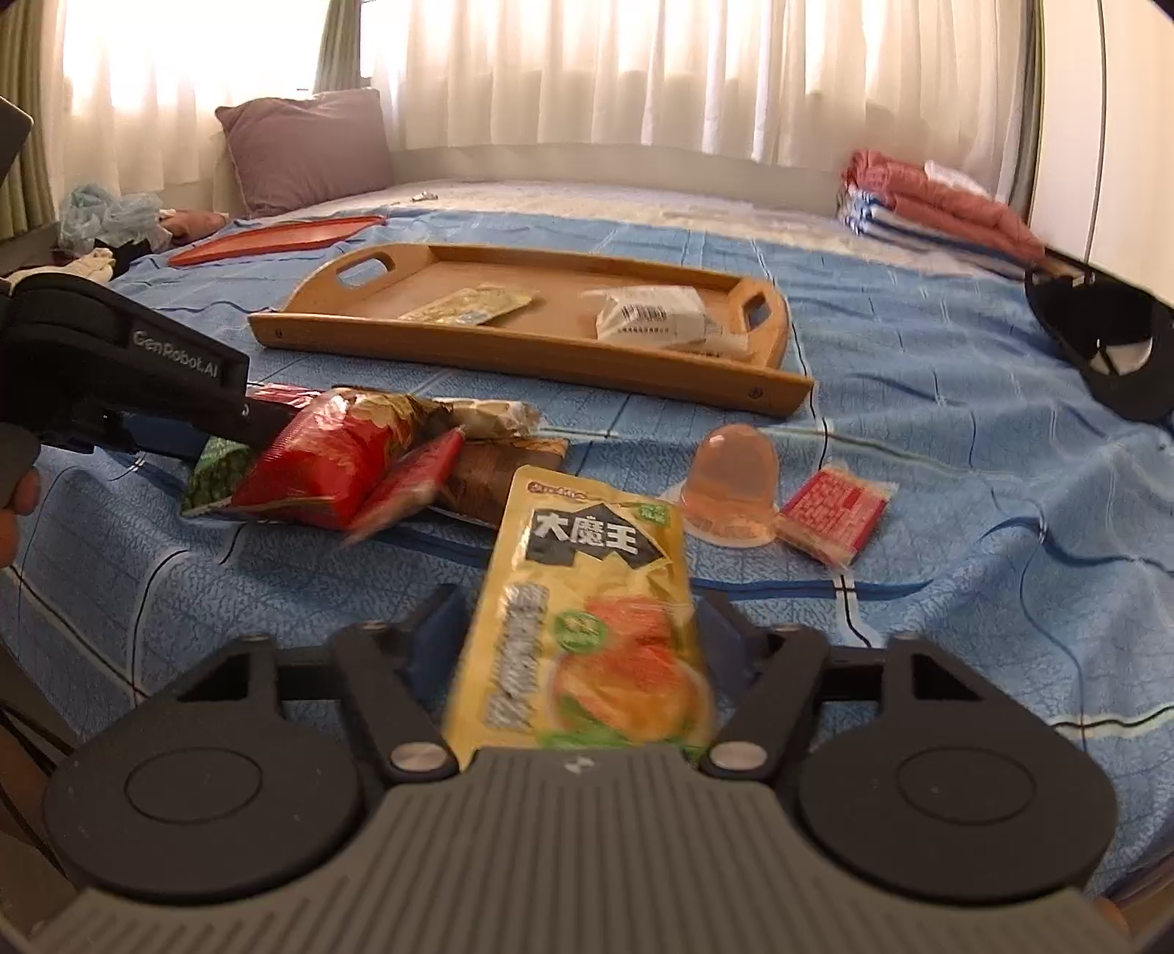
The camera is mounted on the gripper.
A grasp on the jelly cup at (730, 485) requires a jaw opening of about 3.7 centimetres.
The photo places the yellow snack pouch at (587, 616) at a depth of 12.1 centimetres.
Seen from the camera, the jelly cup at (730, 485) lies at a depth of 20.5 centimetres.
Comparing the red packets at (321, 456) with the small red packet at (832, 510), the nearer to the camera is the red packets.
